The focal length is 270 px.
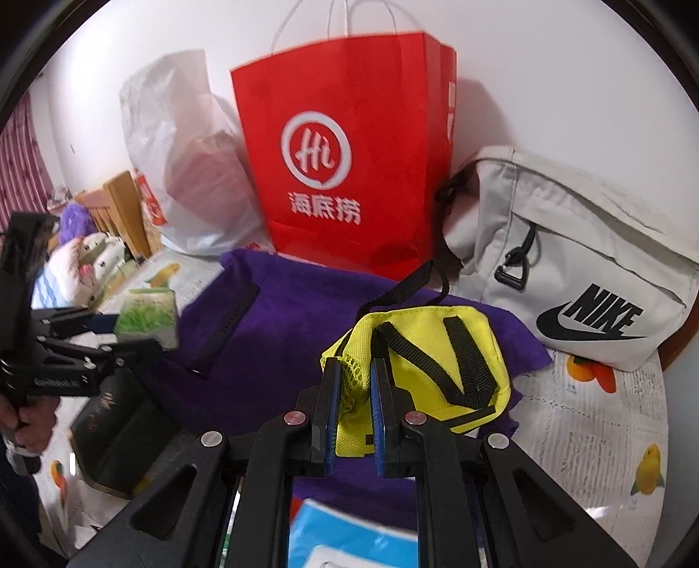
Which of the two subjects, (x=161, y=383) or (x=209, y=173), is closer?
(x=161, y=383)

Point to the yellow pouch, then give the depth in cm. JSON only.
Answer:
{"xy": [437, 346], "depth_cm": 12.8}

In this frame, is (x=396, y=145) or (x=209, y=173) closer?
(x=396, y=145)

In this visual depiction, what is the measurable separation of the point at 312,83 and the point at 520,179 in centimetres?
20.9

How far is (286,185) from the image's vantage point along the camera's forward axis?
0.960 feet

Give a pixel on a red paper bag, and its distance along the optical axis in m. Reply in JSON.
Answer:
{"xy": [346, 165], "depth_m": 0.239}

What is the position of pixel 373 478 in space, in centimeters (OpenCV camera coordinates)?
(1.4, 13.7, 17.0)

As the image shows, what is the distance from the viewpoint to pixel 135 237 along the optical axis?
0.697 meters

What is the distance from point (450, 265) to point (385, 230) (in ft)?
0.391

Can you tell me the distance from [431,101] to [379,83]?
46 mm

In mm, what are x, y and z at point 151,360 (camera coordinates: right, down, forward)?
(-151, 47, 153)

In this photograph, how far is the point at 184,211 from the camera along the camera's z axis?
0.991 ft

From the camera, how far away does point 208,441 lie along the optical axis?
0.194 ft

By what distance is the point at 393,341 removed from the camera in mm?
129

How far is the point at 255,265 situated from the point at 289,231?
0.065 meters

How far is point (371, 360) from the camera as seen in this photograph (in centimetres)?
11.2

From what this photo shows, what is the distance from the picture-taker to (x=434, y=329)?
13.3 cm

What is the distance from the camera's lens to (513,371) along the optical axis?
214 mm

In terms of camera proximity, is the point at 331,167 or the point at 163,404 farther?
the point at 331,167
